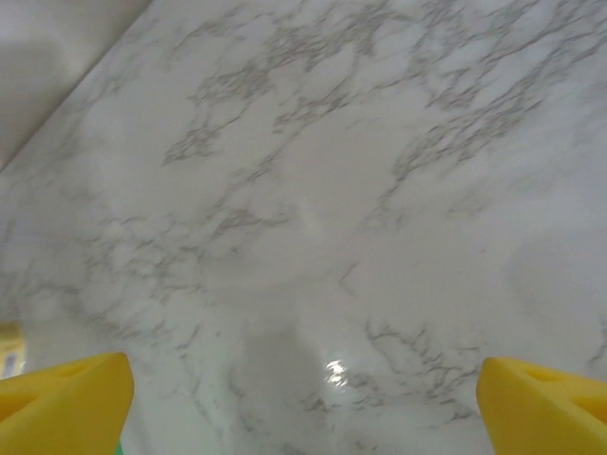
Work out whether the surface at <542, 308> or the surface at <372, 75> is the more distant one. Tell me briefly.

The farther one is the surface at <372, 75>.

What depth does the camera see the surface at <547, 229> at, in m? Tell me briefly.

Its depth is about 0.146 metres.

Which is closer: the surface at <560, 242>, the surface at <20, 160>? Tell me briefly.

The surface at <560, 242>.

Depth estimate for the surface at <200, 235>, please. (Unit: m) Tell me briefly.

Approximately 0.265 metres.

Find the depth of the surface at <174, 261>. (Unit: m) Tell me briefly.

Looks like 0.280 metres.

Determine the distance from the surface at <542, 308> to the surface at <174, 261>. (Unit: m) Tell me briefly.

Just about 0.234 metres.

